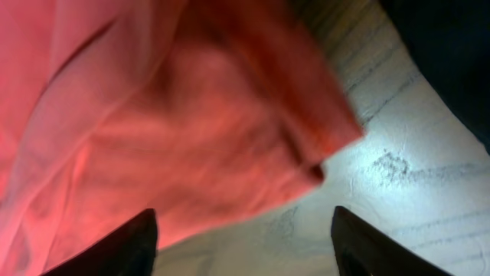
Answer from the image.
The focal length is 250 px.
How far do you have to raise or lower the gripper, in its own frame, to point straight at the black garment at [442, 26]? 2.8 in up
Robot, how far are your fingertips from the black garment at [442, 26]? 3.9 in
